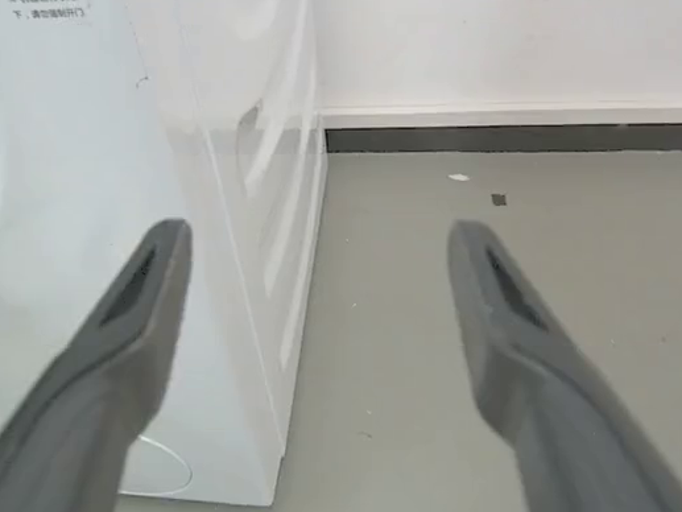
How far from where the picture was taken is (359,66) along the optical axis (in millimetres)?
821

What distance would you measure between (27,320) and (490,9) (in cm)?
61.6

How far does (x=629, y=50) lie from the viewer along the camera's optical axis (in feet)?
2.555

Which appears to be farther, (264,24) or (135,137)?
(264,24)

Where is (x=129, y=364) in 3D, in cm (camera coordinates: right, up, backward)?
(-2.7, -1.4, -8.3)

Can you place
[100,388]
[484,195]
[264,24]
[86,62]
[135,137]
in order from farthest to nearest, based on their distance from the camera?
[484,195] → [264,24] → [135,137] → [86,62] → [100,388]

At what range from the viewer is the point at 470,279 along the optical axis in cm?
10.3

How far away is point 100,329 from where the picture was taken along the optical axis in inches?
3.40

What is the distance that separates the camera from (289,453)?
0.607 metres

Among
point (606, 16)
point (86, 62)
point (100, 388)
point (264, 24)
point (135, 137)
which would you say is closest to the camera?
point (100, 388)

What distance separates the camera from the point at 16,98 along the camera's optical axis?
0.271m

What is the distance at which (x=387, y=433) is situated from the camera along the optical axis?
61.6 cm

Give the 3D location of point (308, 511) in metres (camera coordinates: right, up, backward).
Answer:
(-0.030, -0.216, -0.567)

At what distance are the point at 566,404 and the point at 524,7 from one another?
2.495 ft

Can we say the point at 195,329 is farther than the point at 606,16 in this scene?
No

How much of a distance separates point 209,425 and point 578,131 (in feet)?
2.080

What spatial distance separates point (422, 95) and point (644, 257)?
33.0 centimetres

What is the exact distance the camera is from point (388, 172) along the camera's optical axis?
88.8cm

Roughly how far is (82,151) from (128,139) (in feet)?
0.082

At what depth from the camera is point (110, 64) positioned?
0.256 metres

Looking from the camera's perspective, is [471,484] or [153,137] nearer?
[153,137]

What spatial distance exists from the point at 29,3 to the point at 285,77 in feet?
1.166

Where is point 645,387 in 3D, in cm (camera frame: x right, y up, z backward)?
(28.5, -12.2, -63.3)
